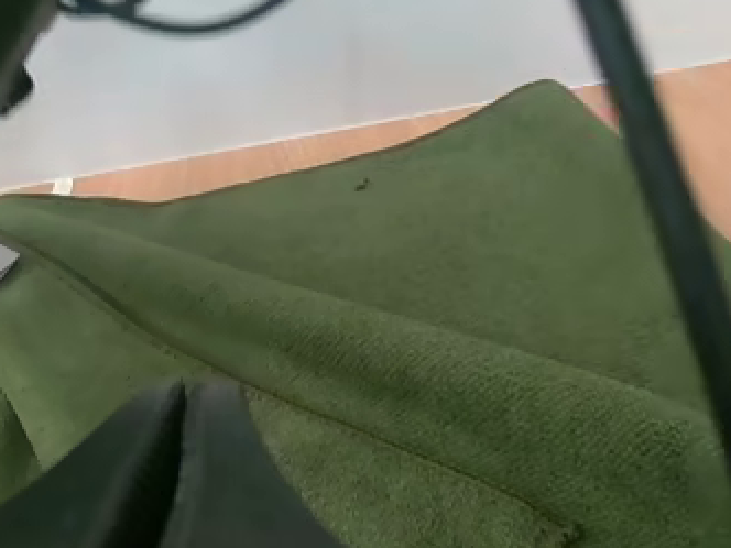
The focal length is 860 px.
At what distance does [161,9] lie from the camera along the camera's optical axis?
1.425 feet

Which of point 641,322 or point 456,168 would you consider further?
point 456,168

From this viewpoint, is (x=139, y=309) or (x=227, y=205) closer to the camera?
(x=139, y=309)

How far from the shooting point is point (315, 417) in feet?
1.002

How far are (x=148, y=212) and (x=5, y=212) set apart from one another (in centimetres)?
7.1

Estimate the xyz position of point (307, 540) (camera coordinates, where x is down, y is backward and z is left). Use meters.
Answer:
(0.023, -0.076, 0.005)

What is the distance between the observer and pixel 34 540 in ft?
0.234

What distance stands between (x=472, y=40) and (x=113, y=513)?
423 millimetres

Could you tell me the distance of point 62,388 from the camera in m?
0.325

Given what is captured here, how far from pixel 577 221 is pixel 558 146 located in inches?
2.44

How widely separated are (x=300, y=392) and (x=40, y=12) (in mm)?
160

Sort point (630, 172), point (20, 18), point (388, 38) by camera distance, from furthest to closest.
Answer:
point (388, 38) → point (630, 172) → point (20, 18)

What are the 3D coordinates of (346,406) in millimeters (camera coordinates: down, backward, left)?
(47, -309, 7)

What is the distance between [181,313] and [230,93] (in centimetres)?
16.7

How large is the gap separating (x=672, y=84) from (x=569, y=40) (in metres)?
0.060

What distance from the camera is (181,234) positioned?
41.4cm

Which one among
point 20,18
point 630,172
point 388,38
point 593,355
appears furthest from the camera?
point 388,38

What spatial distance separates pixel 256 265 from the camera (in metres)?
0.384

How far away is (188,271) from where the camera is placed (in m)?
0.351

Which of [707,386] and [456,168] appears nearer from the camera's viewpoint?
[707,386]

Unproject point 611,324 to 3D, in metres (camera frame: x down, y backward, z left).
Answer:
(0.018, -0.325, -0.089)

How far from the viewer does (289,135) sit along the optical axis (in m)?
0.489

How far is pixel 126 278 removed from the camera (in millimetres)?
363
